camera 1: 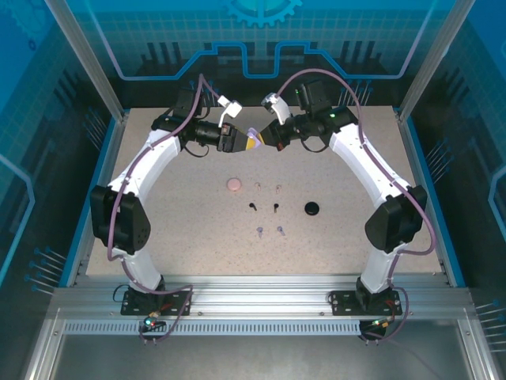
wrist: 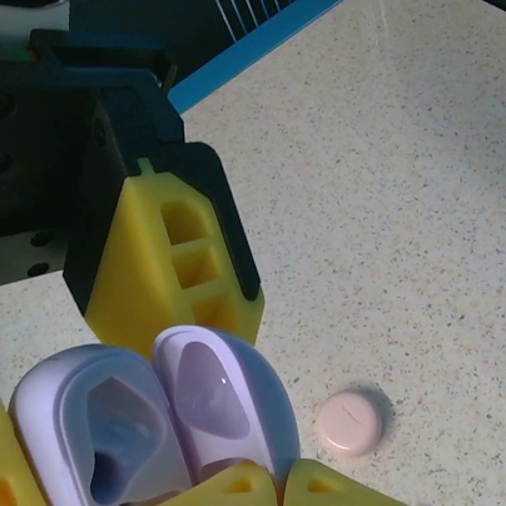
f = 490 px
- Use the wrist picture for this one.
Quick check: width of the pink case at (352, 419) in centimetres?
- Roughly 4.8 centimetres
